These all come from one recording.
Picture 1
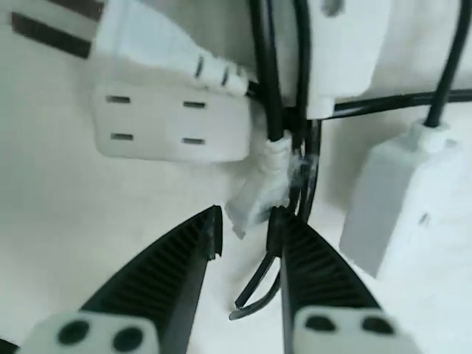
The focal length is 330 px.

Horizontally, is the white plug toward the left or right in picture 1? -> Right
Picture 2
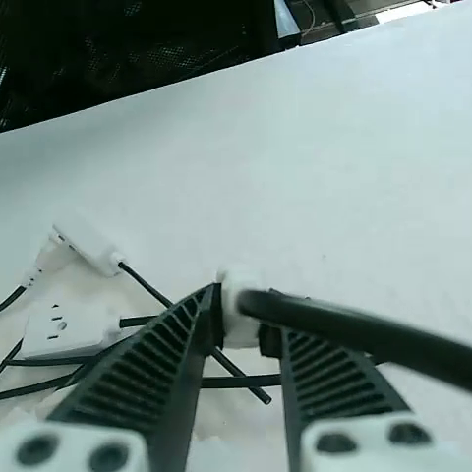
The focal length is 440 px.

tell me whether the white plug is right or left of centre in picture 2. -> Left
